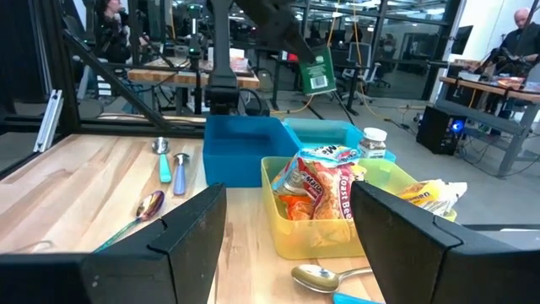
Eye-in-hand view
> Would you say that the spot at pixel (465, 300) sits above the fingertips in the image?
No.
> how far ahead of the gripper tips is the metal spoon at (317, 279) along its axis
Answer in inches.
Around 5.7 in forward.
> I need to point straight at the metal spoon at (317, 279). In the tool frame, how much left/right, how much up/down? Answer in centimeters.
It's 4.5 cm right and 19.2 cm down in the gripper's frame.
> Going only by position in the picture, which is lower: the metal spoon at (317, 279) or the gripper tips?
The metal spoon at (317, 279) is lower in the picture.
